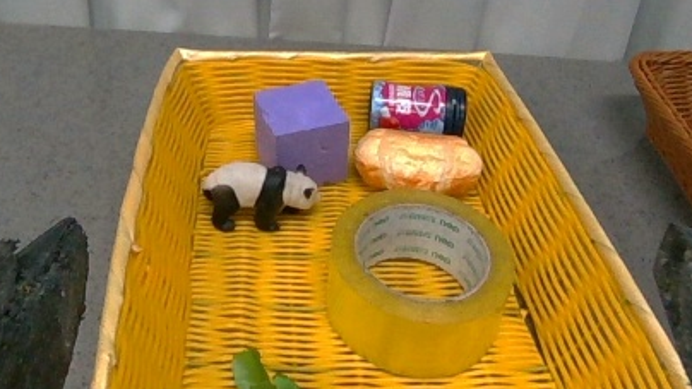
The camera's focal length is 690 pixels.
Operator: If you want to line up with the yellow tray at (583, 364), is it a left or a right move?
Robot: Right.
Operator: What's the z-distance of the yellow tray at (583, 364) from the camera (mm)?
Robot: 378 millimeters.
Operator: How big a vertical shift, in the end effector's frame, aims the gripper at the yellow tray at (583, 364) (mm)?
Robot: Down: 240 millimeters.
